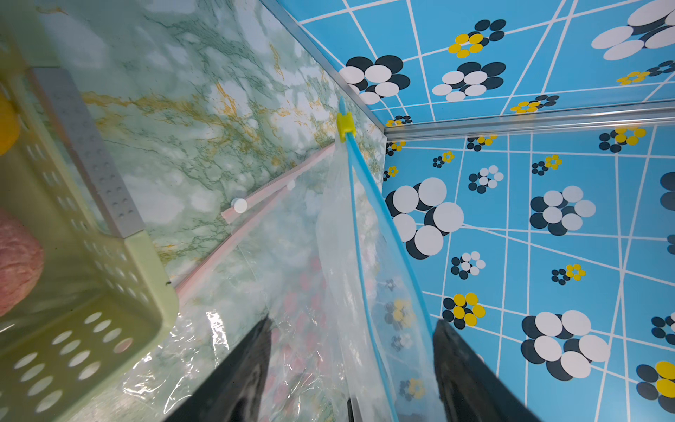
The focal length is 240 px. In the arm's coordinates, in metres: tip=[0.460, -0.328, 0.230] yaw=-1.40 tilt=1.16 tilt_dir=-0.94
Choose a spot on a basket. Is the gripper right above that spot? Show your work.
Basket: at (138, 277)
Where the gripper would land: (171, 279)
Gap right in the image ≈ -0.013 m
Gap up in the image ≈ 0.004 m
Image right, in the arm's axes = (cos(yaw), sin(yaw)) = (cos(-1.40), sin(-1.40)) = (0.170, -0.985)
Image up, in the arm's axes = (-sin(yaw), cos(yaw)) = (0.985, 0.170)
Move = gap right * image right + gap up * image up = -0.013 * (0.170, -0.985) + 0.004 * (0.985, 0.170) = (0.002, 0.013) m
Goal = tip + move = (0.460, -0.328) + (0.002, 0.013) = (0.462, -0.315) m
Length of the move = sqrt(0.002^2 + 0.013^2) = 0.013 m
Lined up (within 0.02 m)? 0.013 < 0.02, so yes
